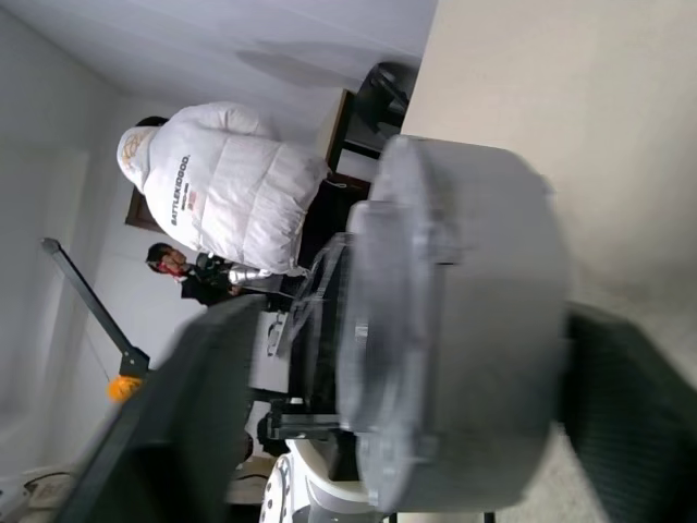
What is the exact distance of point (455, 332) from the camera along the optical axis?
74 mm

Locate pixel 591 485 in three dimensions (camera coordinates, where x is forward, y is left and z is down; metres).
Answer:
(0.072, -0.042, 0.037)

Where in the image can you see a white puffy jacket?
[219, 196]

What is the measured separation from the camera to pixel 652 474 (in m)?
0.063

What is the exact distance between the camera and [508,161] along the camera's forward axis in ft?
0.287

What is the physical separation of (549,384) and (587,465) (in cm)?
1.5

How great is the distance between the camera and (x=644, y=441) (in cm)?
6.5

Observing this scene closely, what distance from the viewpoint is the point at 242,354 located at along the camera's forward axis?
8.5cm

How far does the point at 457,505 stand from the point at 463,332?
37mm

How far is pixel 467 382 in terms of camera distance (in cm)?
7.5

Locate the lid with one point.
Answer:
(370, 361)

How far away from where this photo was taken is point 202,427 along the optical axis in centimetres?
6.7

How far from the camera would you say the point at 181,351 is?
0.071m

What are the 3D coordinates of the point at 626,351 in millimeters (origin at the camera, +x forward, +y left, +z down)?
(69, -46, 14)

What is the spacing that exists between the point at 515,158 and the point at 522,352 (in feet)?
0.131
